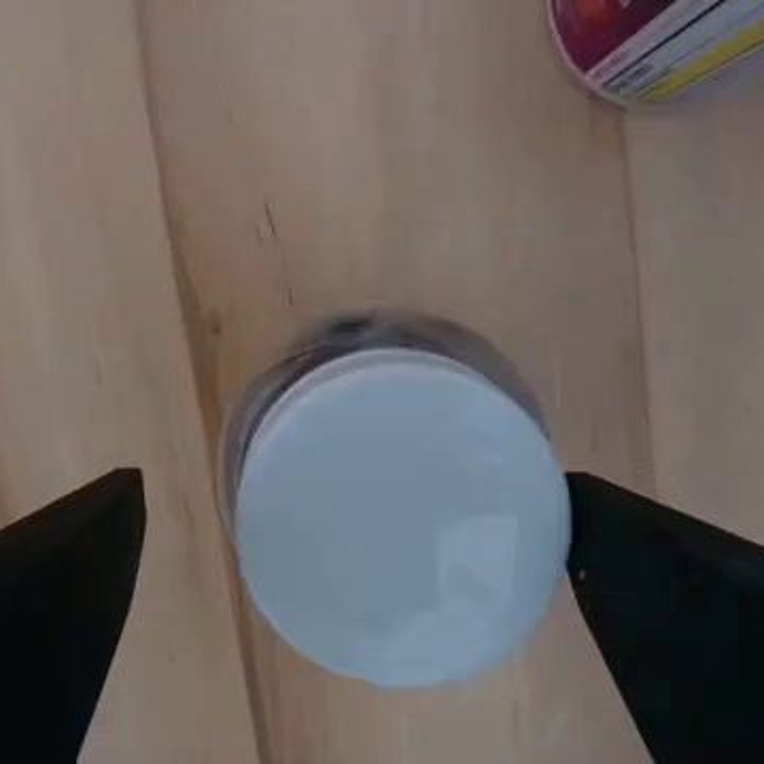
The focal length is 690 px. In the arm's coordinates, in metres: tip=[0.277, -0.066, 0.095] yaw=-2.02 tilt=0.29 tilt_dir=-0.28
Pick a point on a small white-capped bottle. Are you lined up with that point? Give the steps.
Small white-capped bottle: at (393, 516)
Going straight down, the gripper lands at: (364, 508)
Gap right in the image ≈ 0.004 m
Gap up in the image ≈ 0.002 m
Image right, in the arm's axes = (cos(yaw), sin(yaw)) = (cos(-2.02), sin(-2.02)) = (-0.434, -0.901)
Image up, in the arm's axes = (-sin(yaw), cos(yaw)) = (0.901, -0.434)
Move = gap right × image right + gap up × image up = 0.004 × (-0.434, -0.901) + 0.002 × (0.901, -0.434) = (0.000, -0.004) m
Target = tip + move = (0.277, -0.066) + (0.000, -0.004) = (0.277, -0.070) m
Length of the move = √(0.000² + (-0.004)²) = 0.004 m
Lined up (within 0.02 m)? 0.004 < 0.02, so yes
